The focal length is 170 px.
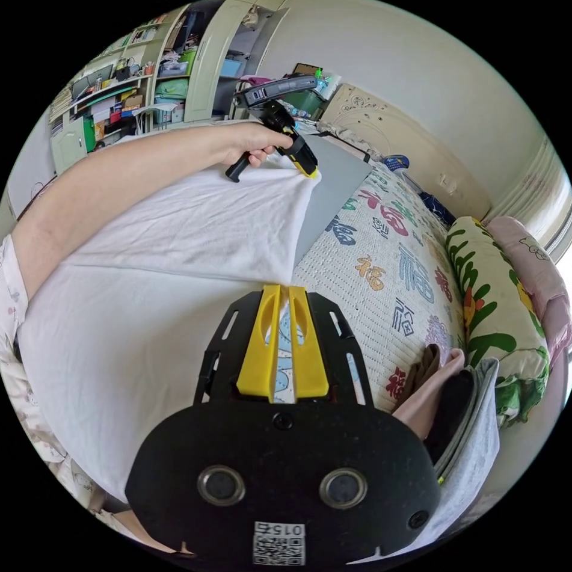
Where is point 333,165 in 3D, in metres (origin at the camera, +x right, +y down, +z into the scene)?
(0.212, -0.541, 0.635)

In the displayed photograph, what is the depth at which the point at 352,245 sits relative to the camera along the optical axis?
1.167 feet

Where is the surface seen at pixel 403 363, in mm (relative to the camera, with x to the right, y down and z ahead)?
(222, 143, 254)

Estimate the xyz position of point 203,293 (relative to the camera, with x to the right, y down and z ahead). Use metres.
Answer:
(-0.098, 0.008, 0.188)

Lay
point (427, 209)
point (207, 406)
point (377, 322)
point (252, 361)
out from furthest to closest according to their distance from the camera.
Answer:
point (427, 209) → point (377, 322) → point (252, 361) → point (207, 406)

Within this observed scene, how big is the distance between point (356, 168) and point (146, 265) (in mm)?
1043

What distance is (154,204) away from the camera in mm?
222

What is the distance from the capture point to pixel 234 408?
4.6cm

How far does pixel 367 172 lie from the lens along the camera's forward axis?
0.82 metres

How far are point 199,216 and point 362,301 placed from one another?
0.31 m

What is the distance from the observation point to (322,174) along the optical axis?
1.683ft

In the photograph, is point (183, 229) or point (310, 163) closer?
point (183, 229)

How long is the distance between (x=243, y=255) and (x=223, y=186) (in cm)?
18.8

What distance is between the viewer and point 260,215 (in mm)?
265

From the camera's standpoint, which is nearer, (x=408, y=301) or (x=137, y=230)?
(x=137, y=230)

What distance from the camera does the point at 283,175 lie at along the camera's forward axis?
363mm

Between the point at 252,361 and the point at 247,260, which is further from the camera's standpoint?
the point at 247,260

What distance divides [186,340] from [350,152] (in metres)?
1.59

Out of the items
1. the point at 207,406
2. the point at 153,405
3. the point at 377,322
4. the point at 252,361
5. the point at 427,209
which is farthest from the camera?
the point at 427,209

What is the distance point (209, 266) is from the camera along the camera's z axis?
194mm

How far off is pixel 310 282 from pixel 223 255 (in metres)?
0.14

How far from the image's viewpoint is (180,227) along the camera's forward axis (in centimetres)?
21.6
